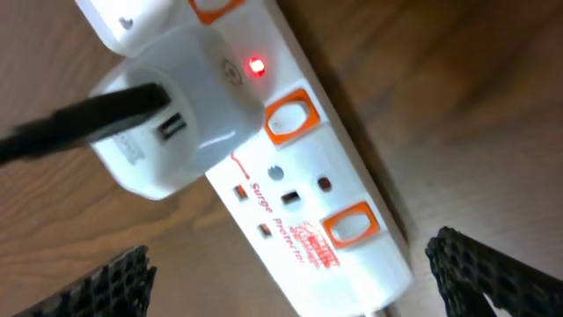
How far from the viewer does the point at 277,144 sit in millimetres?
122

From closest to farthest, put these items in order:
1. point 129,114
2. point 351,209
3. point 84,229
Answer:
1. point 129,114
2. point 351,209
3. point 84,229

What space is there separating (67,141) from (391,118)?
117 mm

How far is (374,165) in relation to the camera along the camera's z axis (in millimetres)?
136

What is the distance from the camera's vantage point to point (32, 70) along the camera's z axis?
191mm

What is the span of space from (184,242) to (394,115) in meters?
0.164

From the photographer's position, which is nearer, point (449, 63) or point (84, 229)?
point (449, 63)

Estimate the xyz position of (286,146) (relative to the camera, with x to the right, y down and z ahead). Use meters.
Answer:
(0.003, -0.004, 0.121)

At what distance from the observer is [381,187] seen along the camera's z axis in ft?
0.457

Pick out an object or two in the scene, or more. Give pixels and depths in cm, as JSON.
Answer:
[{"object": "white adapter", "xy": [171, 123], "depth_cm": 9.2}, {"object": "socket", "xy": [299, 176], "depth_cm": 12.6}, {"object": "red light", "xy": [256, 65], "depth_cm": 11.1}]

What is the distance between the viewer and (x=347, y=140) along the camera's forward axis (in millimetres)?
129

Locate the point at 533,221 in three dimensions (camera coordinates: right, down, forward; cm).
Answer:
(10.9, 2.8, 12.1)

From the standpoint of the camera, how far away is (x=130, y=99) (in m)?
0.076

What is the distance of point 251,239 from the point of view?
5.87 inches

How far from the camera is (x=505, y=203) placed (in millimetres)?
123

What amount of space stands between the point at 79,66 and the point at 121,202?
0.098 metres

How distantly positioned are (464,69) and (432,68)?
0.037 ft

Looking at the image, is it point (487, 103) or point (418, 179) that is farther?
point (418, 179)
